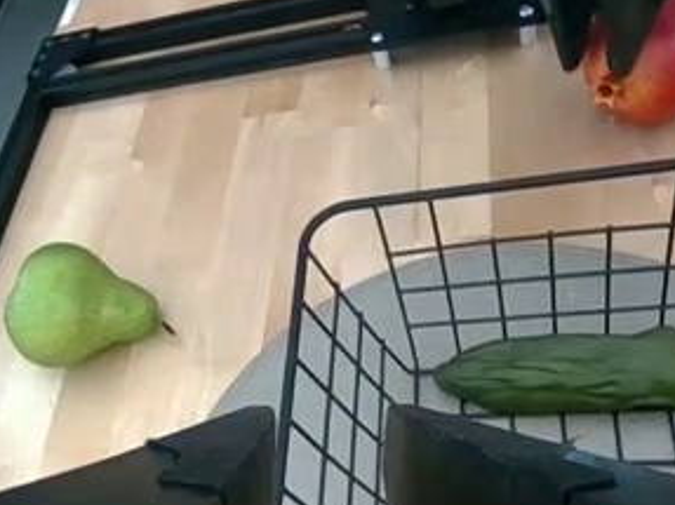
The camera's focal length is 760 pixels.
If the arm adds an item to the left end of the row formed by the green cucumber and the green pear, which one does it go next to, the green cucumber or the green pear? the green pear
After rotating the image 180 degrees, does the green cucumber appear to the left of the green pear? yes
